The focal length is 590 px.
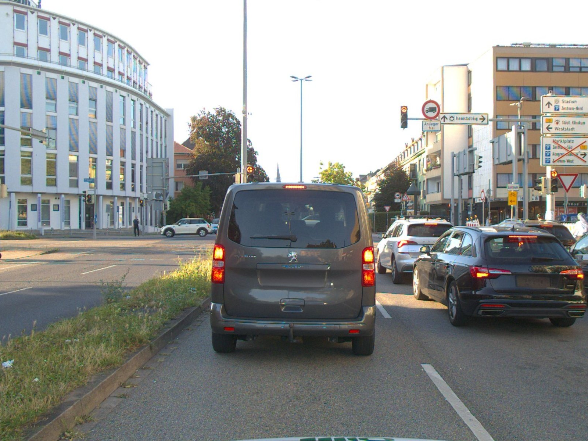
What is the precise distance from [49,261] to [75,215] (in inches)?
1740

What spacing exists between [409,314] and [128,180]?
64.2 meters

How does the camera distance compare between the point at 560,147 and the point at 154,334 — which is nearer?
the point at 154,334

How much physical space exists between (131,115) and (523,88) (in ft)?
145

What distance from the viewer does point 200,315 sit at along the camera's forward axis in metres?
9.40

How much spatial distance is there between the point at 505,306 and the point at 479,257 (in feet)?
2.38

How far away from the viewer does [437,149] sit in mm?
68753

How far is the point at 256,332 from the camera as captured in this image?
20.4 ft

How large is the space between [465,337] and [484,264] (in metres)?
0.98

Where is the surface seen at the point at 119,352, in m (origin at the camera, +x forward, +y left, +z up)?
(6.04, 1.75, -1.27)

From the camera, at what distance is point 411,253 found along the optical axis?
541 inches

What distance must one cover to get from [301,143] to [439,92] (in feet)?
67.2

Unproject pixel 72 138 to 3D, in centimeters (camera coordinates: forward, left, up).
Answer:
(6242, 2296, 810)

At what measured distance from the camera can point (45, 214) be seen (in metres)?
61.7

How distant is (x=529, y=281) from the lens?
25.8 ft

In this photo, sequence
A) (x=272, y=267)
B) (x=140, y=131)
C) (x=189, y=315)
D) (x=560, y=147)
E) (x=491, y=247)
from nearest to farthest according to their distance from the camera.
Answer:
(x=272, y=267) → (x=491, y=247) → (x=189, y=315) → (x=560, y=147) → (x=140, y=131)

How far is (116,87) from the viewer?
67222 millimetres

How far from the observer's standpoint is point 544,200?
196 feet

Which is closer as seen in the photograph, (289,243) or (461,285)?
(289,243)

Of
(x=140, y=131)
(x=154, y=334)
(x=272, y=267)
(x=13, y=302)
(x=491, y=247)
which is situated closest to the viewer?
(x=272, y=267)

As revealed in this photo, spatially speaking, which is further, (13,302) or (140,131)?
(140,131)

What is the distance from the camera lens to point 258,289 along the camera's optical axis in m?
6.25

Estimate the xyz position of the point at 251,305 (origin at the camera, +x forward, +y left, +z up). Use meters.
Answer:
(6.28, 0.44, -0.86)
